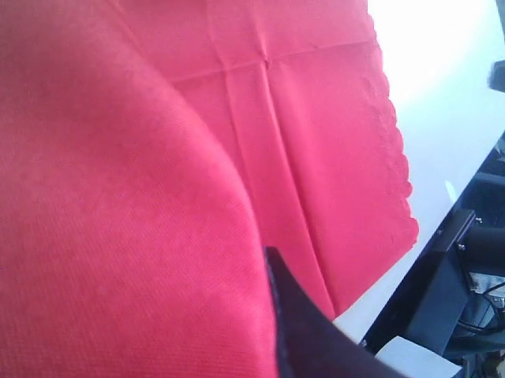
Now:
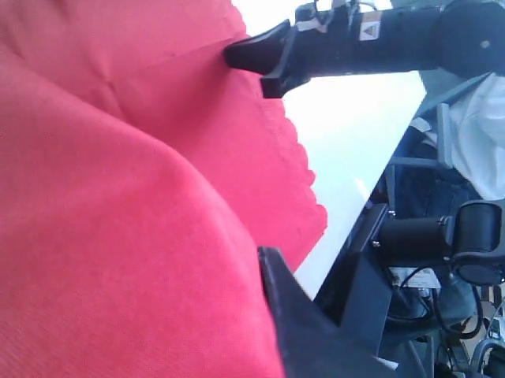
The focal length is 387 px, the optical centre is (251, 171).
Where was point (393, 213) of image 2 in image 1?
[480, 220]
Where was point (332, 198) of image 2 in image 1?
[424, 195]
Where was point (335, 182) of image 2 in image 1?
[429, 180]
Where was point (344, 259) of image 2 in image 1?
[427, 256]
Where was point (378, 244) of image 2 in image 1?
[463, 247]
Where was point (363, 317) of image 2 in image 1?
[437, 316]
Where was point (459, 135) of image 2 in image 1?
out of view
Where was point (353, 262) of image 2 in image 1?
[436, 261]
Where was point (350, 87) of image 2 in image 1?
[454, 89]
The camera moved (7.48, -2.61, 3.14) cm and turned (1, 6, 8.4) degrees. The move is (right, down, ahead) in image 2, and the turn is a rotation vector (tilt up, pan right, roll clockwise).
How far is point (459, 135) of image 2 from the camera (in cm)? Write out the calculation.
Match in image 1: out of view, so can't triangulate
Depth by eye ≈ 118.1 cm
